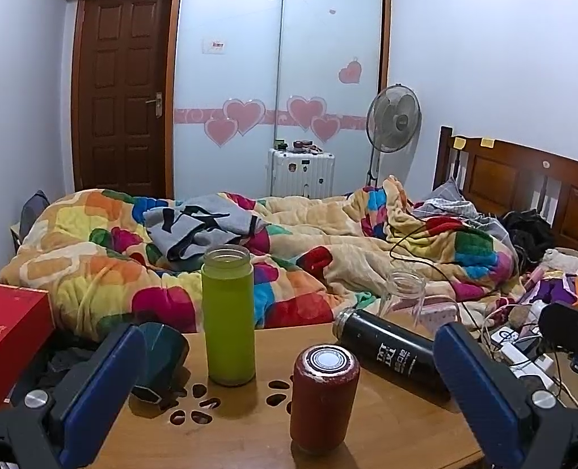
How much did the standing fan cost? Can't tell from the photo.
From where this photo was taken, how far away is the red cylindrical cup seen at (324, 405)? Maybe 293 mm.
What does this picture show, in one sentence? It shows a bedroom with bottles and cups on a wooden table in front of a bed covered by a colourful quilt.
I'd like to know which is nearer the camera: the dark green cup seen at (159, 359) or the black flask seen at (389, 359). Going with the dark green cup.
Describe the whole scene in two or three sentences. Several bottles and cups, including upright green and red ones and a black one lying on its side, are on a wooden table with dark paw print marks, with gripper fingers at both sides of the view. Behind the table is a bed covered with a crumpled, colourful quilt and some clothes. In the background are a brown door, a standing fan and a pale wardrobe decorated with pink hearts.
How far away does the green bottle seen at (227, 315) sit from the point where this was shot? 401 mm.
